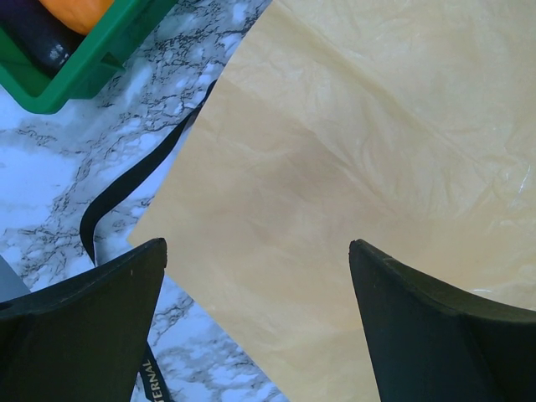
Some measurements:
Q: Relative to where the hand is now, is the dark purple eggplant left or right? Reply in plain English.
A: To bring the tool in line with the dark purple eggplant, nudge it left.
Q: My fingers vs the orange fruit: how far apart, left to right? Reply in plain English.
A: Measured left/right from the fingertips, the orange fruit sits 13 centimeters to the left.
Q: Suppose you drive the end effector forward by 40 centimeters. Would you still come up short of the orange fruit?
A: no
Q: I need the approach-axis distance from the fingertips to the dark purple eggplant. Reply in plain English.
A: In the gripper's forward direction, the gap from the tips to the dark purple eggplant measures 17 centimeters.
